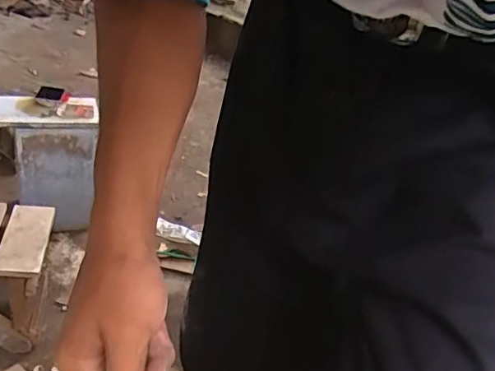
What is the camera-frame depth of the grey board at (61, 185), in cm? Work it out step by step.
Edge pixels: (56, 127), (56, 231)
True span across the line of sight ≈ 32.3 cm
Apparent span = 231 − 127 = 104 px
Focal length ≈ 550 px
Depth = focal length × true span ÷ apparent span = 550 × 32.3 ÷ 104 = 170.8 cm
